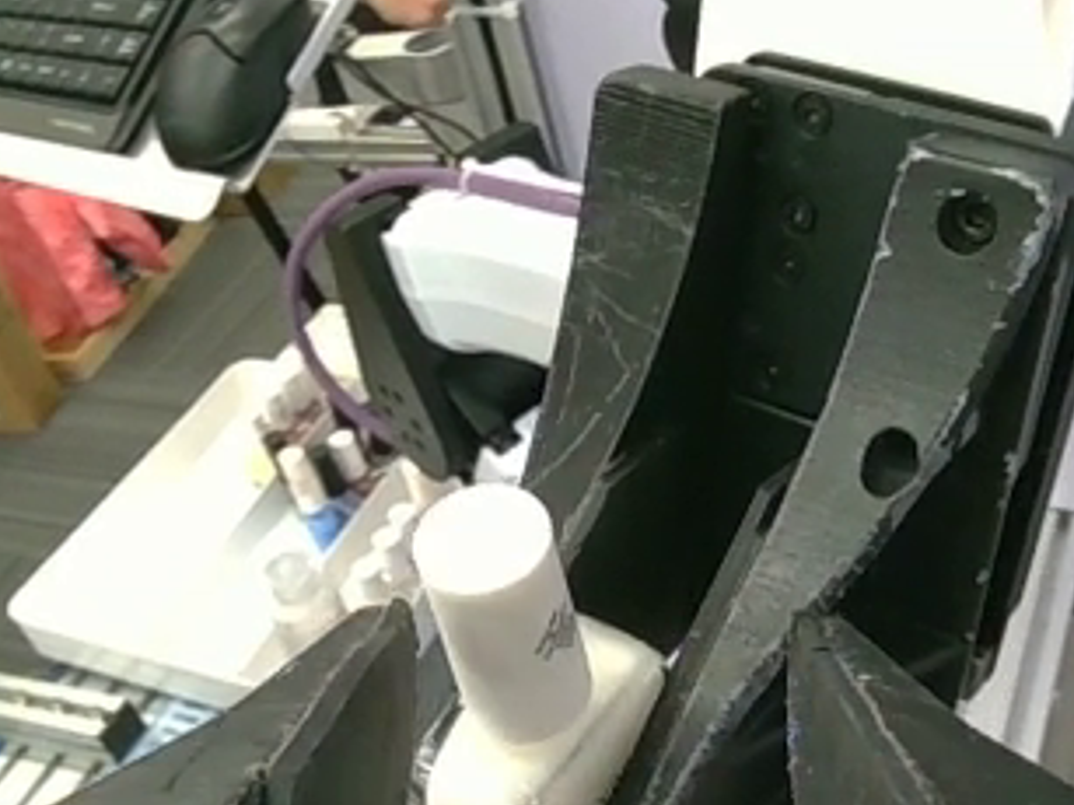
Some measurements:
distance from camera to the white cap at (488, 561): 15 cm.
